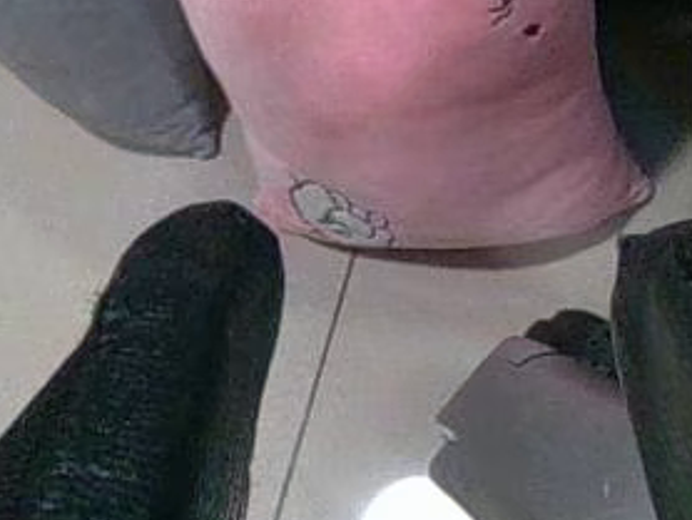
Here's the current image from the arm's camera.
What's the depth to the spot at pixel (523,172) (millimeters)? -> Roughly 588 millimeters.
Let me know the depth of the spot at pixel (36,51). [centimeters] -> Roughly 72.0 centimeters.
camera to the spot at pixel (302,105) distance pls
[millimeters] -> Roughly 574 millimeters.
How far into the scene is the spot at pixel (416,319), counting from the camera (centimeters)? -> Roughly 70.6 centimeters.
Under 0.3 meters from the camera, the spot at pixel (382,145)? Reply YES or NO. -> NO.
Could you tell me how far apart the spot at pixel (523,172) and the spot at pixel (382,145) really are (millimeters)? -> Roughly 86 millimeters.
